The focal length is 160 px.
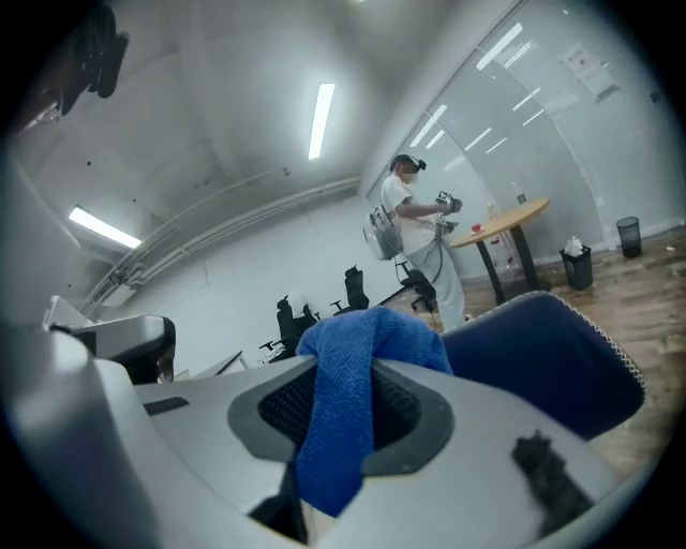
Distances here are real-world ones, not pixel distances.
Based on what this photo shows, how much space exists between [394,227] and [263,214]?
2.66m

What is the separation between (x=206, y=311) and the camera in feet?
8.38

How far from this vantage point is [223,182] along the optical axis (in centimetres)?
250.7

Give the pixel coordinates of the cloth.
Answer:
(355, 369)

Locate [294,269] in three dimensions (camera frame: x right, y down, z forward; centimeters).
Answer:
(-104.4, -14.1, 314.1)

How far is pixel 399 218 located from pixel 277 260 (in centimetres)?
269.3

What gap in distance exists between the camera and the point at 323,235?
11.251 feet

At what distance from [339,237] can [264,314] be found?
7.301 feet

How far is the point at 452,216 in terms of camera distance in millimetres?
2028

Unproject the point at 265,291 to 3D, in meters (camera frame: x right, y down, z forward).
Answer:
(-1.571, 0.280, 2.927)

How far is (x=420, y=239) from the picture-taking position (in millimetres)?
1002

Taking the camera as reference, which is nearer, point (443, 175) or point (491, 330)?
point (491, 330)

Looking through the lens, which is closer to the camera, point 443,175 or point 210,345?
point 443,175

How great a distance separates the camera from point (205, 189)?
2.33m

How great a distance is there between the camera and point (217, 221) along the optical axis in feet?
9.32

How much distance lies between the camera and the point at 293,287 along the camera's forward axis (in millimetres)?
3074

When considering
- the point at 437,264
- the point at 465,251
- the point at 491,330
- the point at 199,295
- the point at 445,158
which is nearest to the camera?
the point at 491,330

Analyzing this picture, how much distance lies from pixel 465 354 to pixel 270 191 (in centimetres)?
411.2
